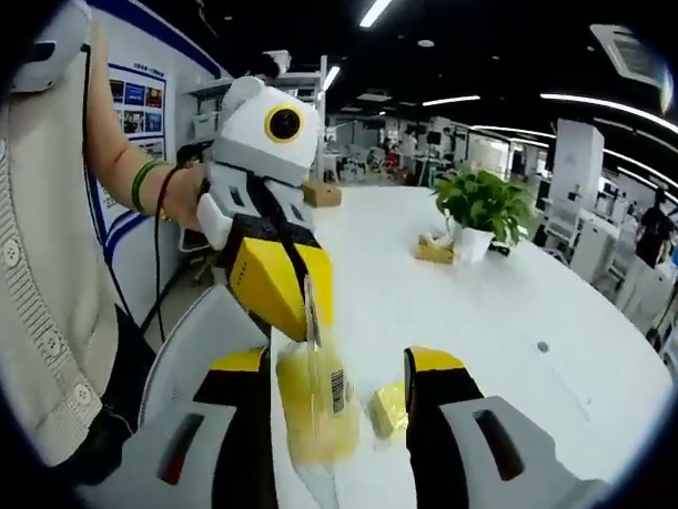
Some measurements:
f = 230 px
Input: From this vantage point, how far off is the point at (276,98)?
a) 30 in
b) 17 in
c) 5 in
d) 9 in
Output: c
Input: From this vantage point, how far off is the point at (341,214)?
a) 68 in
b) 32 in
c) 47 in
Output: c
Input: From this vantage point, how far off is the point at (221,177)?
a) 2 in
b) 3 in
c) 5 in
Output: c
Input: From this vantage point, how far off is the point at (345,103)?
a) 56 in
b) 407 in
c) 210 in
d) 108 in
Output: c
